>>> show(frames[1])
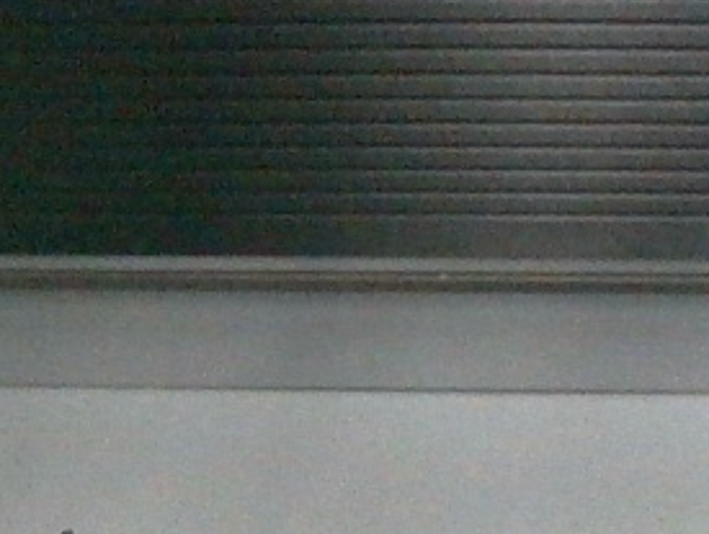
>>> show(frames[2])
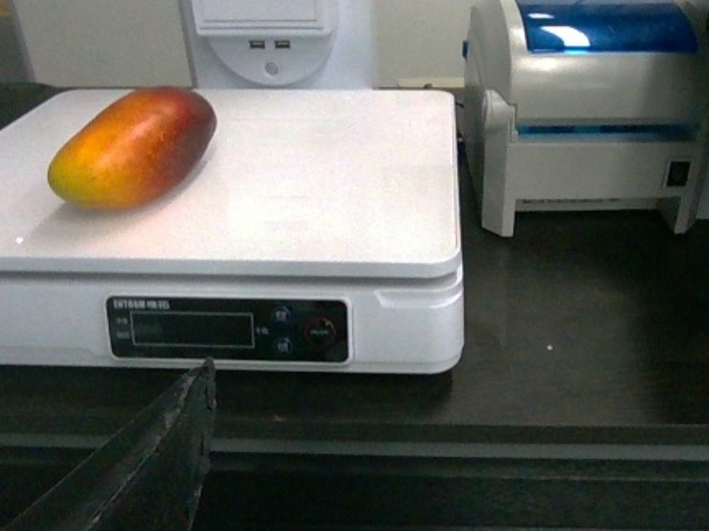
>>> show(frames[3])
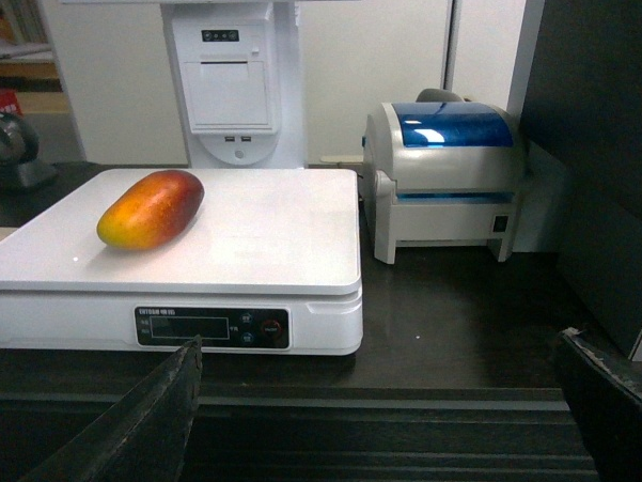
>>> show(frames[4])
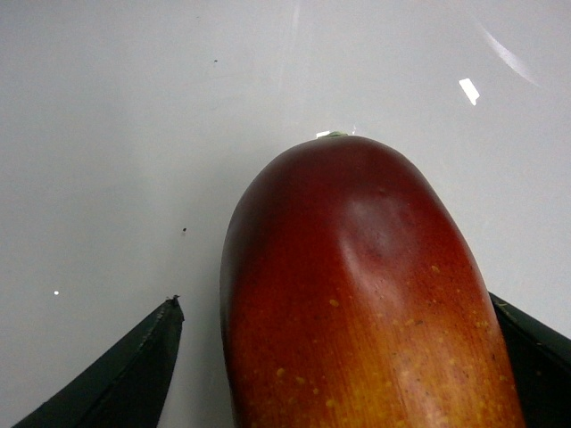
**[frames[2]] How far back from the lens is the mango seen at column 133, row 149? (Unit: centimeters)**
about 38.3 centimetres

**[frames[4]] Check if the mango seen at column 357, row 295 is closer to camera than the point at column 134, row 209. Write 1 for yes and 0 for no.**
1

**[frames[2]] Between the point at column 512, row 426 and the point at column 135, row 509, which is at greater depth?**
the point at column 512, row 426

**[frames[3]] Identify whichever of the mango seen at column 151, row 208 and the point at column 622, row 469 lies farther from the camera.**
the mango seen at column 151, row 208

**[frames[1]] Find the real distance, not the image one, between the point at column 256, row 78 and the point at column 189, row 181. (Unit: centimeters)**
about 11.9 centimetres

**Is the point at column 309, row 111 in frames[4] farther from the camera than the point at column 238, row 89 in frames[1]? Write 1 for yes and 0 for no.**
0

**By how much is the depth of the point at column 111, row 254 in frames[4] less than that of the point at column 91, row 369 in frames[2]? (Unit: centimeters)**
30.0 centimetres

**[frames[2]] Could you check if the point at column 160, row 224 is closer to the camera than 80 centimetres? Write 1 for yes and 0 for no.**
1

